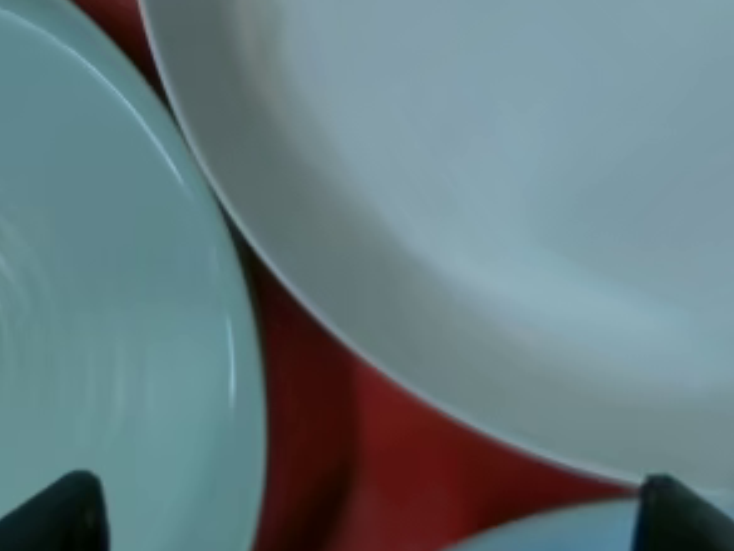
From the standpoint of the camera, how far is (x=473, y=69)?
0.475ft

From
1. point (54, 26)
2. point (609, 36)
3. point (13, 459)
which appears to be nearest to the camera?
point (609, 36)

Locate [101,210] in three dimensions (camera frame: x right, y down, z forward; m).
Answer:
(-0.055, -0.014, 0.170)

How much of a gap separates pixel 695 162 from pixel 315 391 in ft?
0.275

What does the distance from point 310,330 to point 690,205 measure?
75 millimetres

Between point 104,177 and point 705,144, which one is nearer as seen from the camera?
point 705,144

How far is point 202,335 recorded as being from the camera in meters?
0.169

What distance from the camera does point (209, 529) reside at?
0.565 feet

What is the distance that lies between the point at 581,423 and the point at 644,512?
0.052 metres

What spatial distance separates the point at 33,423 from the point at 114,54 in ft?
0.284

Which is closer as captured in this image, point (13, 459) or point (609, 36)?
point (609, 36)

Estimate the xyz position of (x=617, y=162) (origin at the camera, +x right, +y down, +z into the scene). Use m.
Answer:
(0.044, -0.020, 0.143)

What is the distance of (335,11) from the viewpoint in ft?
0.488

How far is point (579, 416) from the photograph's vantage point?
146mm

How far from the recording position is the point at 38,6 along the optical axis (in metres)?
0.160

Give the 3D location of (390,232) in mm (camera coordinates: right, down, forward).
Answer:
(5, -8, 154)

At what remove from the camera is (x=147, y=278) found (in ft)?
0.559

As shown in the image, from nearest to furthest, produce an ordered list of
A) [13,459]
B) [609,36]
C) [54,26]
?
[609,36], [54,26], [13,459]

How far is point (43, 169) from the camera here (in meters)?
0.172

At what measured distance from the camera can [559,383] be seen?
0.149 m

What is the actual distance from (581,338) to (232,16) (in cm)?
8.8
